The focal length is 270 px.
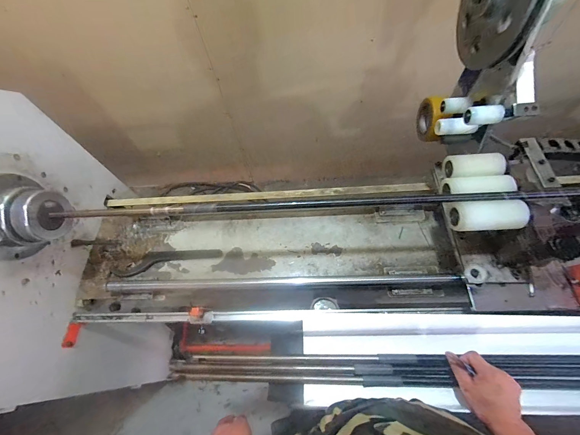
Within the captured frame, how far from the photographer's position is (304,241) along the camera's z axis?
80.5cm

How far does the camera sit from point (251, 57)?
1252mm

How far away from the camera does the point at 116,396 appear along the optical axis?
4.007 feet

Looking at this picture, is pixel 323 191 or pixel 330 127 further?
pixel 330 127

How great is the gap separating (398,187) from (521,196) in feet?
1.096

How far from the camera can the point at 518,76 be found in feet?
1.749

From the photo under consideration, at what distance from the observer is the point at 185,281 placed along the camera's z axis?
0.772 meters

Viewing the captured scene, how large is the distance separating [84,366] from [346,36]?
4.807 feet

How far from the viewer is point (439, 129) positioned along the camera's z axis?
635 millimetres

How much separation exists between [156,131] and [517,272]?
155.6 centimetres

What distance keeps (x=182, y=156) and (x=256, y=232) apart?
95.3cm

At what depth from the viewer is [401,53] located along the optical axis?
1045 millimetres

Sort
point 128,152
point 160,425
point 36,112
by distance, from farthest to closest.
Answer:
1. point 128,152
2. point 160,425
3. point 36,112

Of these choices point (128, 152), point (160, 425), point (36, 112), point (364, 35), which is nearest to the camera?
point (36, 112)

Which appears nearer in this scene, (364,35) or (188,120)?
(364,35)

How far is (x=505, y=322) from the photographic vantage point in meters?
0.537

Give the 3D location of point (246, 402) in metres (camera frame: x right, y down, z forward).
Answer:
(-0.196, 0.825, 1.202)

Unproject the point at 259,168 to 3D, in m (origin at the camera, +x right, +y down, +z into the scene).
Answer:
(-0.190, -0.300, 1.653)

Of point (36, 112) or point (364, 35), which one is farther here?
point (364, 35)

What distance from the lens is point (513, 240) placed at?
0.575 metres

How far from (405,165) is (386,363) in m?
1.128

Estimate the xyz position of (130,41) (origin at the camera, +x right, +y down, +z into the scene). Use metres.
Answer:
(-0.684, -0.756, 1.151)

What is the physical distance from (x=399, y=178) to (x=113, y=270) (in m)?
1.393
